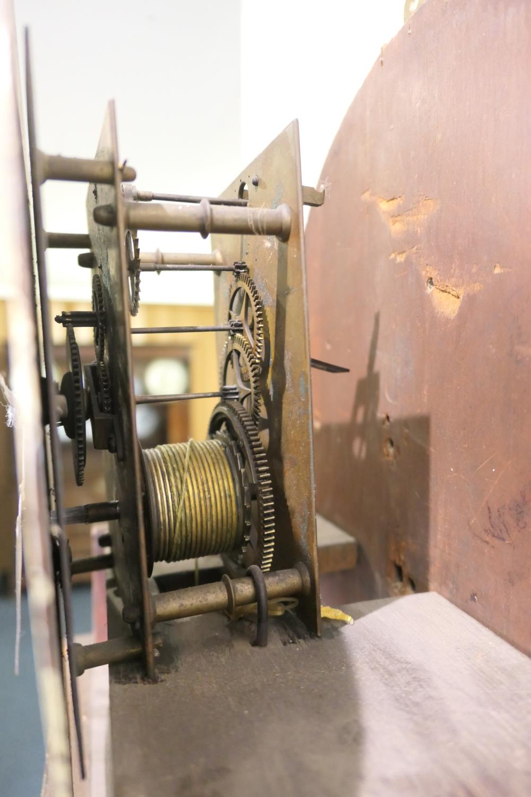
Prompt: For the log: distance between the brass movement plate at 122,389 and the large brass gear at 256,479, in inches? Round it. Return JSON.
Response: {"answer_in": 2}

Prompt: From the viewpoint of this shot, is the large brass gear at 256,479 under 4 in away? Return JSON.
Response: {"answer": false}

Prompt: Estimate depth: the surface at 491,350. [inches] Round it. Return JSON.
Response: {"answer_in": 8}

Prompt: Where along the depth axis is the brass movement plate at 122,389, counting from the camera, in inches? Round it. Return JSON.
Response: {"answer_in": 7}

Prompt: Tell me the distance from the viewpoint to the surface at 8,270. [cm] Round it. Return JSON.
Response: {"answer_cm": 15}

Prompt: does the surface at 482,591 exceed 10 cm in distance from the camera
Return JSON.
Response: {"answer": true}

